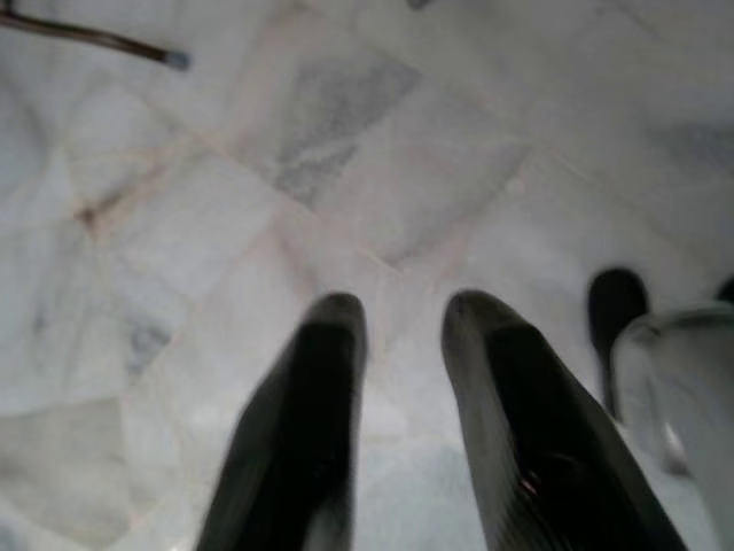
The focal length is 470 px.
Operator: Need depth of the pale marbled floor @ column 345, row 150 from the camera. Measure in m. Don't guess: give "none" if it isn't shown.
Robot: 0.672 m
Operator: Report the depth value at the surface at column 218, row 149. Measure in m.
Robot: 0.743 m
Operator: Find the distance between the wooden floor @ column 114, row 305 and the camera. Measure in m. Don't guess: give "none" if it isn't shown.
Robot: none
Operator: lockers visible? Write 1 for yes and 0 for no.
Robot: 0
